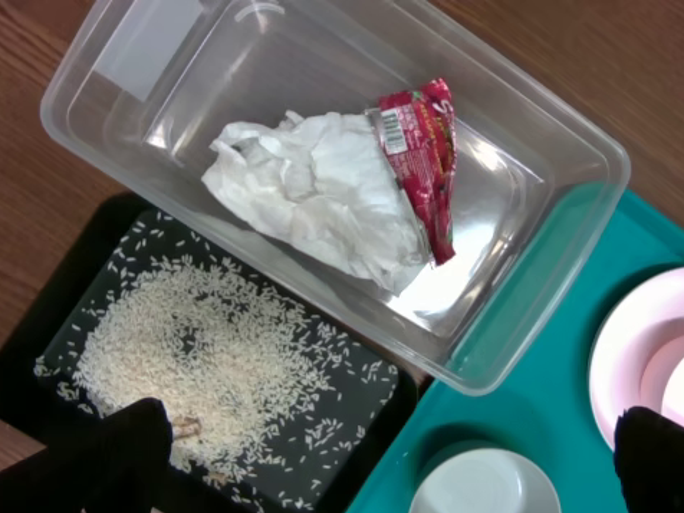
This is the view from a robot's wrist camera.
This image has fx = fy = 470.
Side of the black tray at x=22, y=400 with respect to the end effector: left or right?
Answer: It's left for the black tray at x=22, y=400.
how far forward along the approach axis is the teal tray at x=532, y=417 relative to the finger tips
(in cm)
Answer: Approx. 23.1 centimeters.
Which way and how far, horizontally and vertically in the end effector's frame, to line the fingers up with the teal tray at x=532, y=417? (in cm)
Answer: The alignment correction needed for the teal tray at x=532, y=417 in the end effector's frame is 11.8 centimeters to the right and 22.6 centimeters down.
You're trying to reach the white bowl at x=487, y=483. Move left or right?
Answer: Confirmed: right.
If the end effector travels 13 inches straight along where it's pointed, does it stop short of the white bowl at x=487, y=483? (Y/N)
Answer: N
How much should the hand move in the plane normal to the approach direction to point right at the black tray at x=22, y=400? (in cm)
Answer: The gripper should go 28.8 centimeters to the left and 18.1 centimeters down.
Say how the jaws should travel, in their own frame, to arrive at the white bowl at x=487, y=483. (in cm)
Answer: Using the gripper's own axes, the move from the fingertips to the white bowl at x=487, y=483 is 7.8 centimeters to the right, 27.3 centimeters down and 20.2 centimeters forward.
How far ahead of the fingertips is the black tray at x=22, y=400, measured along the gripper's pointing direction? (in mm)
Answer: About 200 millimeters along the axis.
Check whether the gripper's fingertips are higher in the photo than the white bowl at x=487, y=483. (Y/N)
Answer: Y.
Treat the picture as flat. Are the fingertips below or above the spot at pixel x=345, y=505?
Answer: The fingertips appear above the spot at pixel x=345, y=505 in the picture.
